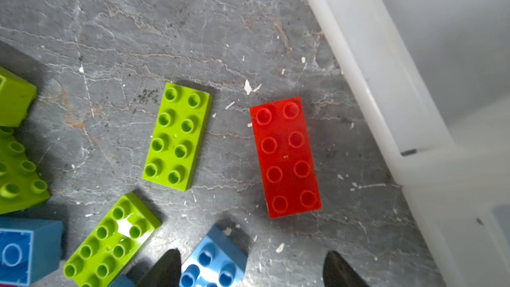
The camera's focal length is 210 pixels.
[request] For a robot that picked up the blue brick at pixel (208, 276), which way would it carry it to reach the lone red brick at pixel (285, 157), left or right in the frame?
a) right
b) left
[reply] a
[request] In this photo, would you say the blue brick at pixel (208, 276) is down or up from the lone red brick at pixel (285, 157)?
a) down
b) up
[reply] a
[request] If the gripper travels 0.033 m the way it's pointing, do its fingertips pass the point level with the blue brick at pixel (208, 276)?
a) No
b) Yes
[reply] b
